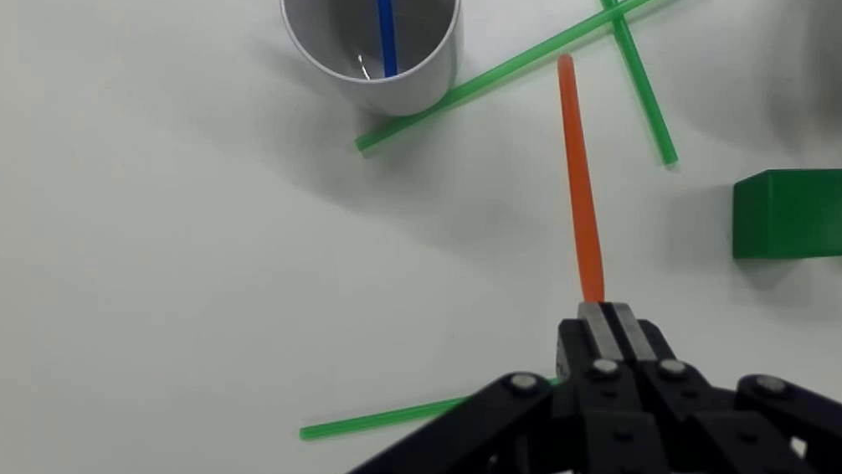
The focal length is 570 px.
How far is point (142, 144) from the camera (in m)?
0.392
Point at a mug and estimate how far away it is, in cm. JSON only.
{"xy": [420, 93], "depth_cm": 32.3}
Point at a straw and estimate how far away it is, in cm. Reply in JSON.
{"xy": [579, 176], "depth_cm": 37.8}
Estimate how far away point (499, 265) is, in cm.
38.4
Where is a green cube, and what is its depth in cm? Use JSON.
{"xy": [801, 213], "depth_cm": 32.7}
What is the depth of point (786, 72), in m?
0.375
